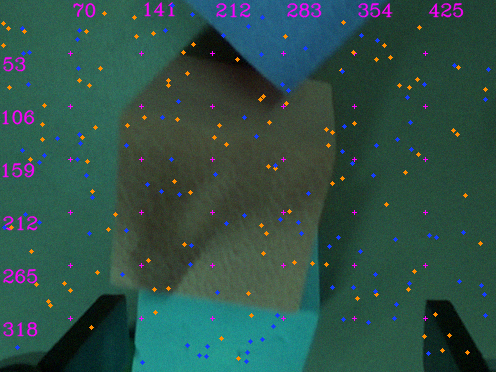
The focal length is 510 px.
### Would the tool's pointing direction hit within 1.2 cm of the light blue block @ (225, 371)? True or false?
False

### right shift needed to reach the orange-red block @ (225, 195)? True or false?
False

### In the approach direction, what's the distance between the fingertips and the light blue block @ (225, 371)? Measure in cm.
0.8 cm or so.

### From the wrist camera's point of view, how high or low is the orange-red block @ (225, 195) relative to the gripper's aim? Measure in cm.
Just 4.7 cm up.

